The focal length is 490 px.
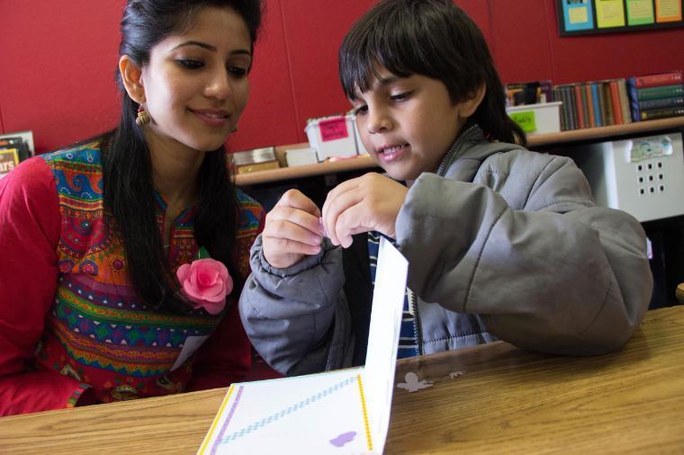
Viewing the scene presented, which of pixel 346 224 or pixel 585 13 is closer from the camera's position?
pixel 346 224

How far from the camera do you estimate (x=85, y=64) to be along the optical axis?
2.61 metres

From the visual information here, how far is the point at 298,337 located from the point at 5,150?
2.30 meters

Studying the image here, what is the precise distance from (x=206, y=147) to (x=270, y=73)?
1.84m

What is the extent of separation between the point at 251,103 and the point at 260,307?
7.24 feet

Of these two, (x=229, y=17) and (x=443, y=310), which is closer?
(x=443, y=310)

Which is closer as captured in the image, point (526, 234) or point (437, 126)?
point (526, 234)

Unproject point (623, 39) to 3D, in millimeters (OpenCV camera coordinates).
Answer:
(1795, -1204, 3154)

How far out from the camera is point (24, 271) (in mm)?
924

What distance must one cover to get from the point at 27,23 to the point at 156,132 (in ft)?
6.80

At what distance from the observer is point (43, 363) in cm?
101

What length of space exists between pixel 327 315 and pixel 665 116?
2707mm

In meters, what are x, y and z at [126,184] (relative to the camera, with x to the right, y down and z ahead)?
(-0.44, -0.09, 1.01)

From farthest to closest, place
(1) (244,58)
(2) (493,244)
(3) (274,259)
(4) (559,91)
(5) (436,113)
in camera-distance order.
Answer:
(4) (559,91) → (1) (244,58) → (5) (436,113) → (3) (274,259) → (2) (493,244)

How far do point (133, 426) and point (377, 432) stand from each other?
0.90 ft

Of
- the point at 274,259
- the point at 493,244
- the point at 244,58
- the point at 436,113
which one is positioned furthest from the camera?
the point at 244,58

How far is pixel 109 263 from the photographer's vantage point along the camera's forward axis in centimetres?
98

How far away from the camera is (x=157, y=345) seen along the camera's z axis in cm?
102

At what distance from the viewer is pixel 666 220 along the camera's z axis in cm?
229

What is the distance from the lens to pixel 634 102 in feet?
8.90

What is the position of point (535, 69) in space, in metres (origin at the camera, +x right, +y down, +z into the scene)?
(1.19, -0.98, 3.05)

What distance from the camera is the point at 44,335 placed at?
1031mm

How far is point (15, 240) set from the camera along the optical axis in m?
0.91
